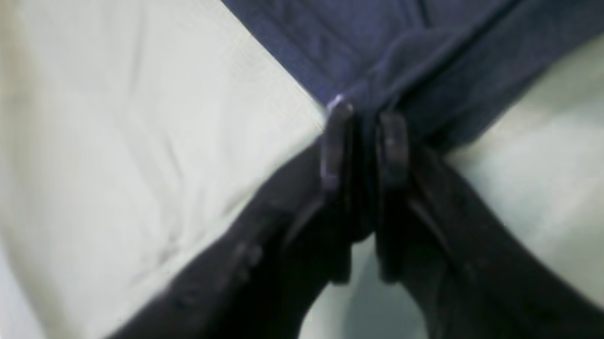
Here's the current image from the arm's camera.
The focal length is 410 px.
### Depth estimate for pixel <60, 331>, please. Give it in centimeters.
It's 31 cm away.

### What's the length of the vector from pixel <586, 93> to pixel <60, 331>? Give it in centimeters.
Close to 37 cm.

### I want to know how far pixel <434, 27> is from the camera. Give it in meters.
It's about 0.20 m away.

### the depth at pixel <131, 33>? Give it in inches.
12 in from the camera.

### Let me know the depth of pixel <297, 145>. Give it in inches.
It's roughly 10 in from the lens.

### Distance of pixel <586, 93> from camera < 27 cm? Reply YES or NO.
YES

